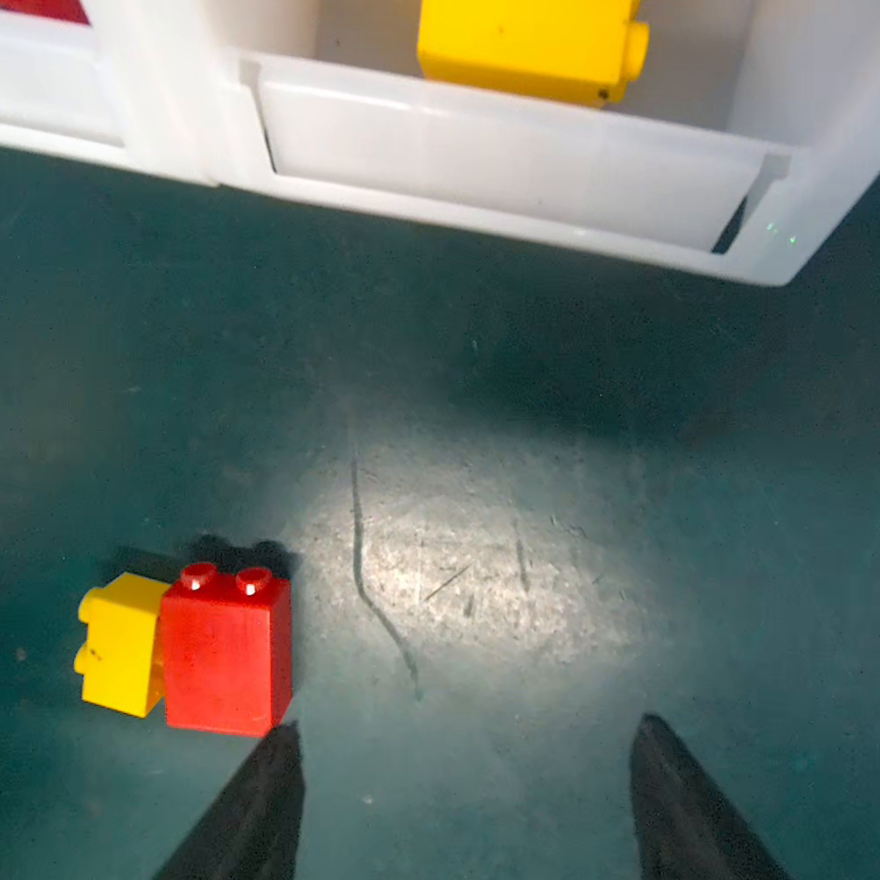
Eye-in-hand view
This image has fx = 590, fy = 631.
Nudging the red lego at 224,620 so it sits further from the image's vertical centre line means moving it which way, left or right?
Left
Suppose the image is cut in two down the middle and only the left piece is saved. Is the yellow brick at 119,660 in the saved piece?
Yes
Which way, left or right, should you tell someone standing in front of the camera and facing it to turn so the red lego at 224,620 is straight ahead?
Right
